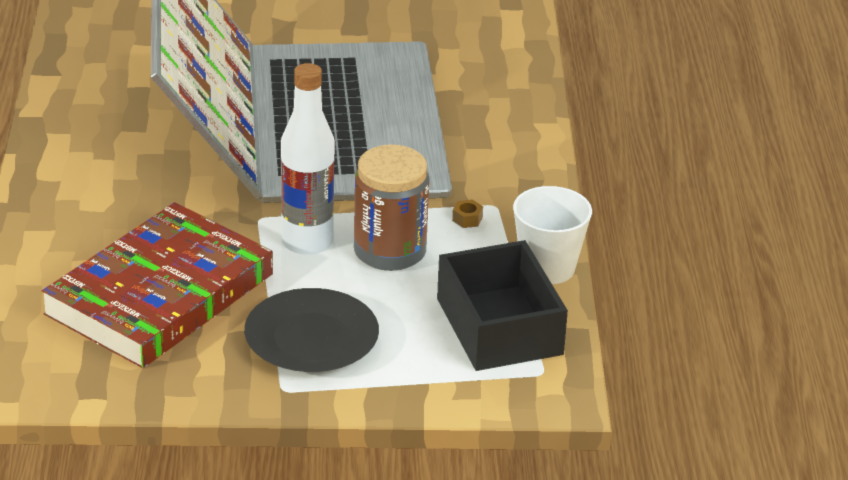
1. What is the depth value of the spot at pixel 330,141 in m? Round it. Answer in a sentence.
The distance from the camera to the spot at pixel 330,141 comes out to 2.5 metres.
2. Could you tell me how far apart the nut at 467,213 and the bottle at 307,169 really are in m? Round it. Answer in a sentence.
The distance separating the nut at 467,213 and the bottle at 307,169 is roughly 0.2 metres.
3. What's the distance from my viewpoint to the cup at 553,228 in m? Round it. Answer in a sentence.
From the viewpoint of this photo, the cup at 553,228 is 2.6 metres away.
4. Straight-line distance, the cup at 553,228 to the laptop at 260,92 in m? Round it. Answer in a sentence.
The segment joining the cup at 553,228 and the laptop at 260,92 has a length of 0.5 metres.
5. Is distance camera to the nut at 467,213 smaller than 1.2 metres?
No.
